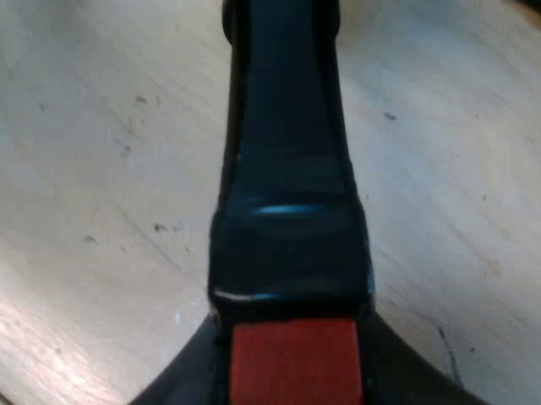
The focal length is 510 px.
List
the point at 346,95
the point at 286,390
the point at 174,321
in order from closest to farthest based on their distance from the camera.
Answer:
1. the point at 286,390
2. the point at 174,321
3. the point at 346,95

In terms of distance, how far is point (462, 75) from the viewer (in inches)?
8.84

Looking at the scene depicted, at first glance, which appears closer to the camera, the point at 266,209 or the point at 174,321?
the point at 266,209

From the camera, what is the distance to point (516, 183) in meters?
0.210

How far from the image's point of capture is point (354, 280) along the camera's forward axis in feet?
0.261

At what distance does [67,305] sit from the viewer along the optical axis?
194 millimetres

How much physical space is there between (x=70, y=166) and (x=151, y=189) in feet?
0.114

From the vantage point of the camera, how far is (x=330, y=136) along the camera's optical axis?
9.1cm

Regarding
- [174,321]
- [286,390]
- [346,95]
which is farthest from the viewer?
[346,95]

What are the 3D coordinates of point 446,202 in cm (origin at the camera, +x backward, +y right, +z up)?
(-20.7, 6.7, 0.4)

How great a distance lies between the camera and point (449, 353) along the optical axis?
0.190 m

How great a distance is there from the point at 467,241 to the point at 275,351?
0.478 feet

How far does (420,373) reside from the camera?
0.253 feet

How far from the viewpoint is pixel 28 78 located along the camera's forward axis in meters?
0.223

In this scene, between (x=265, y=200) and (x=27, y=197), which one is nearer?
(x=265, y=200)

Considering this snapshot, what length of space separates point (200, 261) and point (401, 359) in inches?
5.07

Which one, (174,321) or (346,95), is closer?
(174,321)

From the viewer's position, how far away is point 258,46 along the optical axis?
0.326 feet

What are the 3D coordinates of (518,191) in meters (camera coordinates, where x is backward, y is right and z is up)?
(-0.209, 0.097, 0.008)

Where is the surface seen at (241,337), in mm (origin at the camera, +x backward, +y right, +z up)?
(-79, -6, -19)

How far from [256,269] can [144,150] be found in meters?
0.147
